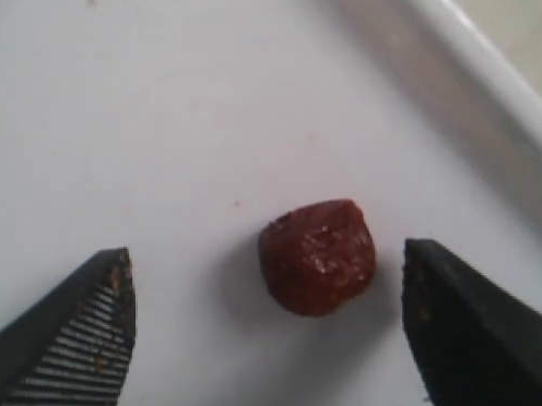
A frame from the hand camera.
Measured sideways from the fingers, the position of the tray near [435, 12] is 4 cm right.
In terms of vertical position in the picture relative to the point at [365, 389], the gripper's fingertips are further up.
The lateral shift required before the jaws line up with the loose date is 1 cm right.
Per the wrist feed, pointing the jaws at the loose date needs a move up.
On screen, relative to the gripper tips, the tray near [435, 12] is higher.
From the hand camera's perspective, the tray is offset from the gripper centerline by 6 cm up.
